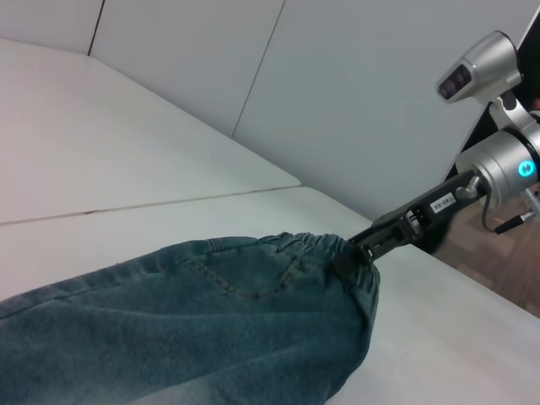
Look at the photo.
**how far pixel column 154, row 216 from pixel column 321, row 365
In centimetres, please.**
23.4 centimetres

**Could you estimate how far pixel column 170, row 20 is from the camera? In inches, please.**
38.7 inches

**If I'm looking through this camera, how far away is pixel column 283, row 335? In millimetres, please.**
393 millimetres

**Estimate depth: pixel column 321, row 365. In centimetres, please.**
38.4 centimetres

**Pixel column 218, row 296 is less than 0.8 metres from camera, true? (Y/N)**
Y

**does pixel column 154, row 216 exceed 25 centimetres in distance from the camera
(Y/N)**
Y

